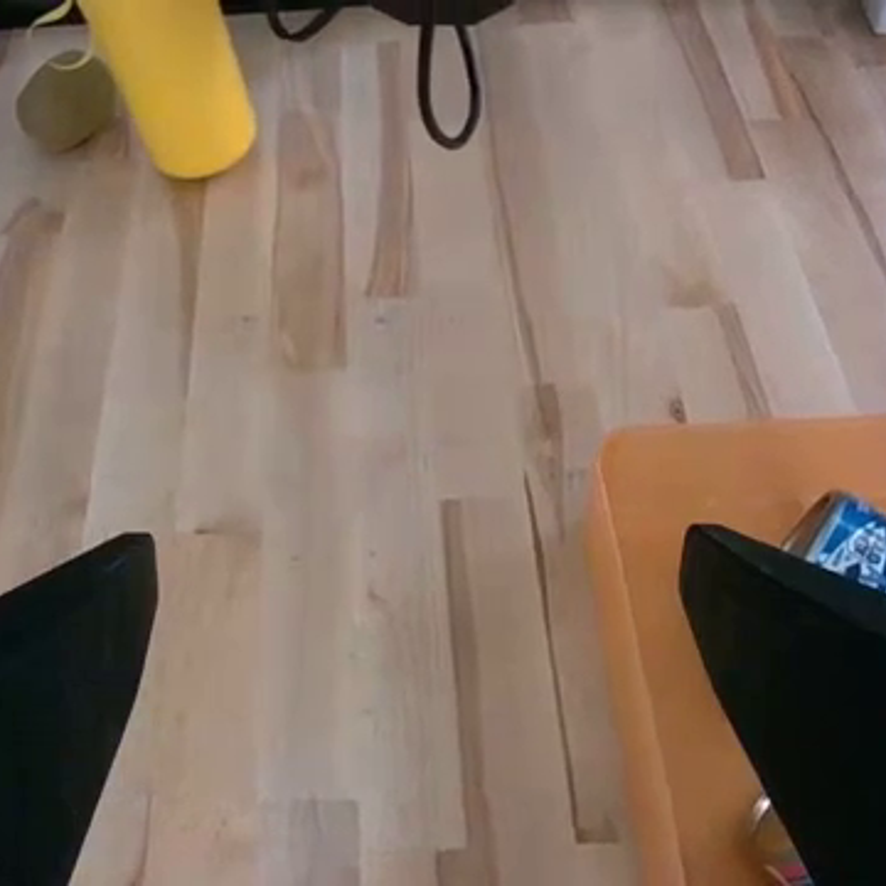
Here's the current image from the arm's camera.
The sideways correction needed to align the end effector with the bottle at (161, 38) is 12.0 centimetres left.
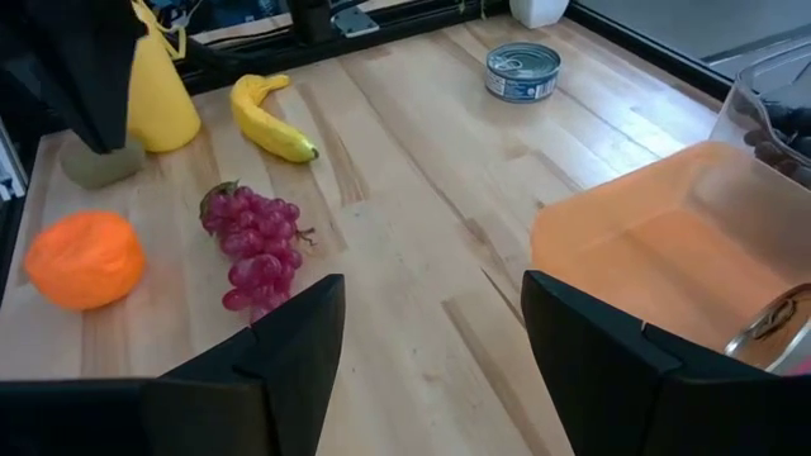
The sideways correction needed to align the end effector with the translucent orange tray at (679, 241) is 21.5 centimetres right.
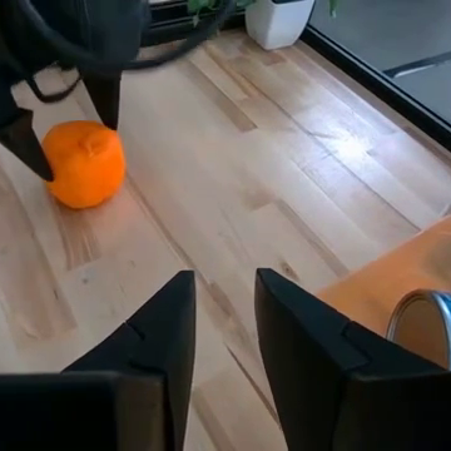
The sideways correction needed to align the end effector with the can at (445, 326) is 13.4 centimetres right.
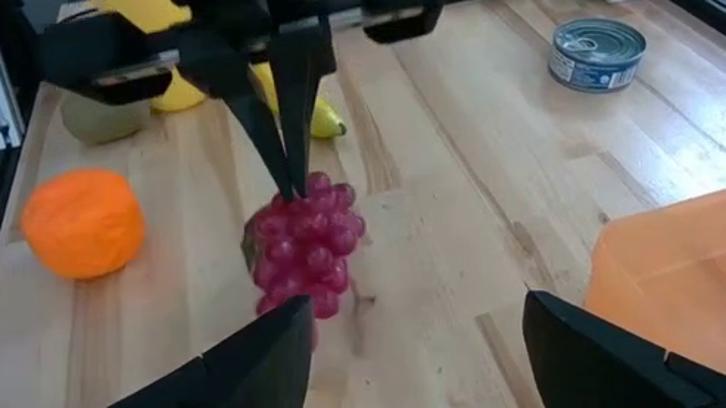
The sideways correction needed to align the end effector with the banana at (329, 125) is 5.8 centimetres left.
